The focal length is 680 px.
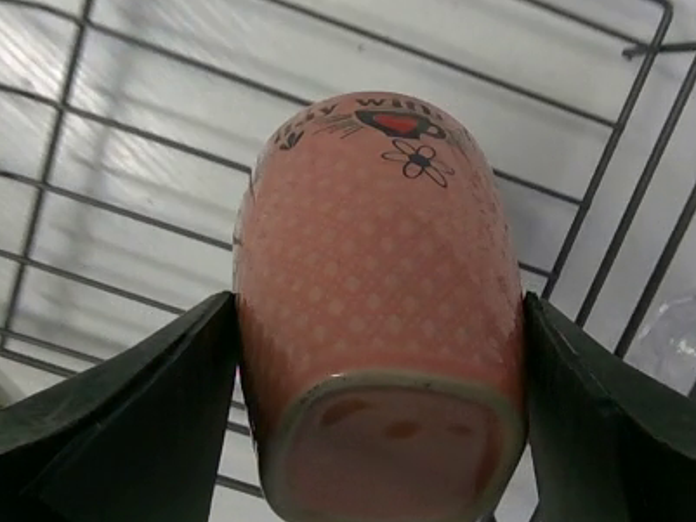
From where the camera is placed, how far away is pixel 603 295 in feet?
0.92

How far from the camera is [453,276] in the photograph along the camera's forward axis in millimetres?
120

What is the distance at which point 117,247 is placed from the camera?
0.28 metres

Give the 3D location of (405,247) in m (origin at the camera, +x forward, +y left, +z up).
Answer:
(0.123, -0.010, 0.003)

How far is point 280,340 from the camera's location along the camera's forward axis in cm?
12.0

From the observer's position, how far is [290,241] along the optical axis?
0.433 ft

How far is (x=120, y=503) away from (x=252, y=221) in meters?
0.07

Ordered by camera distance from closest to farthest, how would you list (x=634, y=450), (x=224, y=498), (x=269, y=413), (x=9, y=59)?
(x=634, y=450) < (x=269, y=413) < (x=9, y=59) < (x=224, y=498)

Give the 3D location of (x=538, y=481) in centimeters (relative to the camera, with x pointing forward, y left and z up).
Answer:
(12.6, -3.5, -4.1)

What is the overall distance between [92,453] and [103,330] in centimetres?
22.5

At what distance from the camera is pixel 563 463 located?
0.10m

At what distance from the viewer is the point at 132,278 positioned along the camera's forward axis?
0.29 meters

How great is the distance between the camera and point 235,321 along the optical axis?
0.469ft

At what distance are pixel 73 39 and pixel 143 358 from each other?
0.642 feet

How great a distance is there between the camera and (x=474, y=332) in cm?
11.6

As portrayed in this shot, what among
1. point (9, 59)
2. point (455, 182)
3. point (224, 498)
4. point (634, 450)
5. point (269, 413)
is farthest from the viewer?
point (224, 498)

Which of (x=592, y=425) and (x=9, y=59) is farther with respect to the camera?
(x=9, y=59)

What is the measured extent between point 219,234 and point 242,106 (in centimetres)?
5.3

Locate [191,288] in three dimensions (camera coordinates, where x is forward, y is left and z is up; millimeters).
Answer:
(289, 64, -11)

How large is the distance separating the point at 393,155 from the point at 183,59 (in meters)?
0.15

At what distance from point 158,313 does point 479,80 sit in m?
0.16

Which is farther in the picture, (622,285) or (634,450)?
(622,285)
